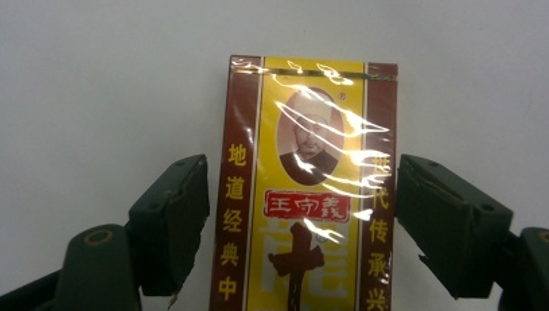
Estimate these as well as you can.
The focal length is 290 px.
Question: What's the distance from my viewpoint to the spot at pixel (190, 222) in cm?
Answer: 7.8

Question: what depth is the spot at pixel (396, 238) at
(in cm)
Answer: 11.8

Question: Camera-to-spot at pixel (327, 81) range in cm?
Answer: 9.9

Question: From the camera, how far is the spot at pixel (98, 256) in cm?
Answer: 5.7

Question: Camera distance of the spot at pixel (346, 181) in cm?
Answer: 9.7

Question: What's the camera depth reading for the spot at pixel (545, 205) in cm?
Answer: 11.8

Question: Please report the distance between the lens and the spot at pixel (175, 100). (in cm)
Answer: 12.7

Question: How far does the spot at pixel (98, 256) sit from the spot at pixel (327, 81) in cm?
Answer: 8.1

